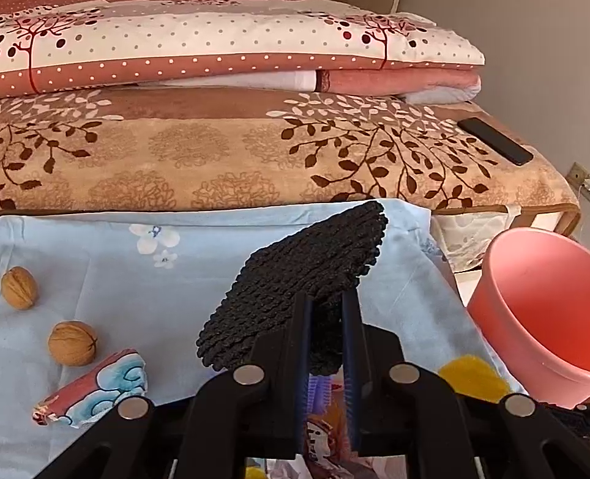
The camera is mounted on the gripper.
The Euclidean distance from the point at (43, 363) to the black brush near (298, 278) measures 8.7 inches.
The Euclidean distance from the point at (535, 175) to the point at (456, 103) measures 10.5 inches.
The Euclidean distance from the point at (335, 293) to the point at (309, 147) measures 15.4 inches.
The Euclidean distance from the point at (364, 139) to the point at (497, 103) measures 57.3 inches.
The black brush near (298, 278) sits 5.6 inches from the camera.
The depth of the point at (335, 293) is 4.9 inches.
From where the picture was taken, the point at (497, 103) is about 61.3 inches away.
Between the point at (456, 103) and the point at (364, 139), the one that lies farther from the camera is the point at (456, 103).
